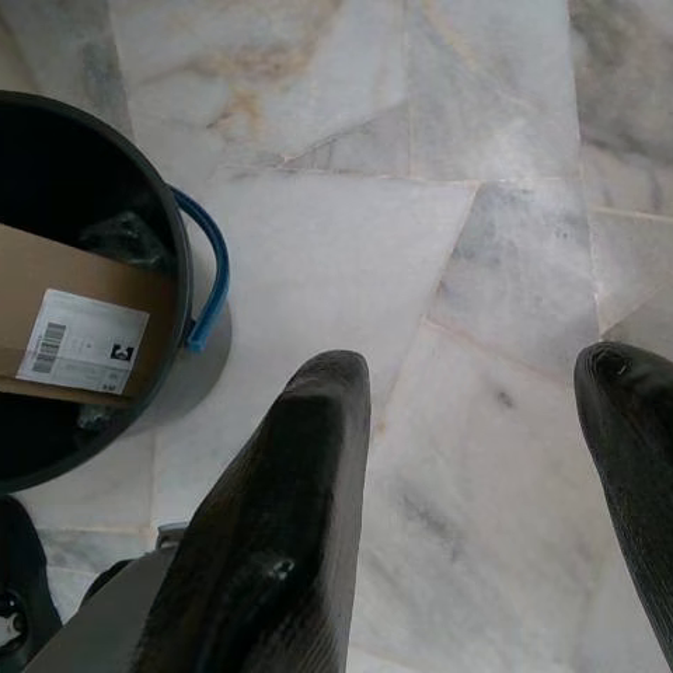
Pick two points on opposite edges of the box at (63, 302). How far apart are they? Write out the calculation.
Actual size ≈ 14.7 cm
Opposite edges: (50, 397), (71, 247)
Size in the image = √((71 - 50)² + (397 - 247)²) = 151 px
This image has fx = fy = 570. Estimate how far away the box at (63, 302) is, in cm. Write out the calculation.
Depth = focal length × actual size / size in the image = 570 × 14.7 / 151 = 55.5 cm
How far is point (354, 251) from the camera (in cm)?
69.6
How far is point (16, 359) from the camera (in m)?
0.51
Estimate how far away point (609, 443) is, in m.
0.09
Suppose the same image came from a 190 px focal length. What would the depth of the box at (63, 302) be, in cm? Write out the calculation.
Depth = focal length × actual size / size in the image = 190 × 14.7 / 151 = 18.5 cm
